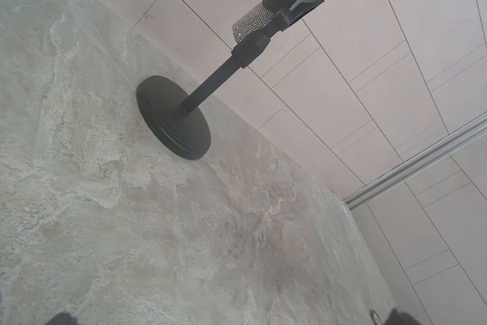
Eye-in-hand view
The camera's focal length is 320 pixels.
In the pointing direction, the distance still to close between the jaws and the round-based stand at (x=181, y=130) is 26.7 centimeters.
Centering the tool tip on the round-based stand at (x=181, y=130) calls for a sideways translation of 6.0 centimeters to the left.
